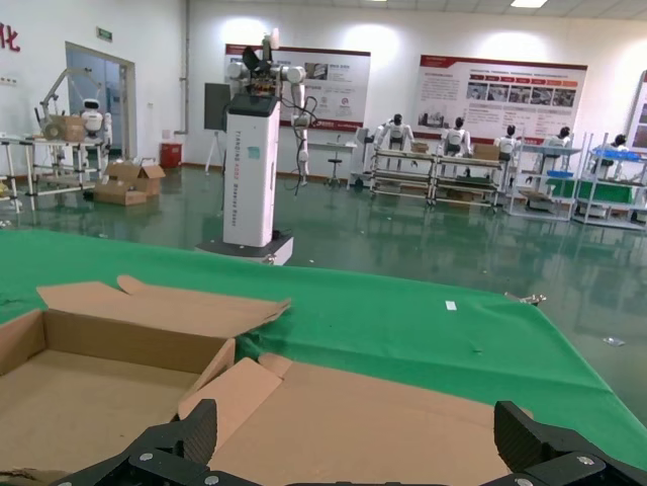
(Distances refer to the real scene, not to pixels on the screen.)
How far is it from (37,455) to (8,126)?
18.287ft

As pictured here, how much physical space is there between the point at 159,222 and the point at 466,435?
412.8cm

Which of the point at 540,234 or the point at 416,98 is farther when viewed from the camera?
the point at 416,98

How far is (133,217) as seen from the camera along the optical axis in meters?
4.19

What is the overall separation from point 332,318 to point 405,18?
260.72 inches

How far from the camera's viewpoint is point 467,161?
5725 millimetres

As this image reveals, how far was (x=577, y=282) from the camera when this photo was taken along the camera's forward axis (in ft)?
10.95

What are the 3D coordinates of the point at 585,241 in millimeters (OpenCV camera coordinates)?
(3095, -45, 4669)

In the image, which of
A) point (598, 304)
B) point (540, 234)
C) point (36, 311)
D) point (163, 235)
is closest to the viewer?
point (36, 311)

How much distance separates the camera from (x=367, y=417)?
0.40m

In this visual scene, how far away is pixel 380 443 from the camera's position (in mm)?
368

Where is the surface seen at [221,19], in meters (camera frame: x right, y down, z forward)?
(-1.708, -3.706, 6.459)

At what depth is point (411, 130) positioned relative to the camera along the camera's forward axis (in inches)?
250.72

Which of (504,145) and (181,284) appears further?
(504,145)

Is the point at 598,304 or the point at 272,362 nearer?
the point at 272,362

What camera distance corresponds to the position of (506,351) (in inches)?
22.25

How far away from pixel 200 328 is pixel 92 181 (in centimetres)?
526.9

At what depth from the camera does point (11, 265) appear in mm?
720

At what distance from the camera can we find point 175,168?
7020 mm

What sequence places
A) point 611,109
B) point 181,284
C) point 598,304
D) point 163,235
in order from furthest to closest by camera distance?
point 611,109
point 163,235
point 598,304
point 181,284

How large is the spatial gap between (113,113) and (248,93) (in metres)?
4.48

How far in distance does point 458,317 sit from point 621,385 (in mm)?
1894

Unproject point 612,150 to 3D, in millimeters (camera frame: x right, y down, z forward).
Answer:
(3908, -1294, 5344)
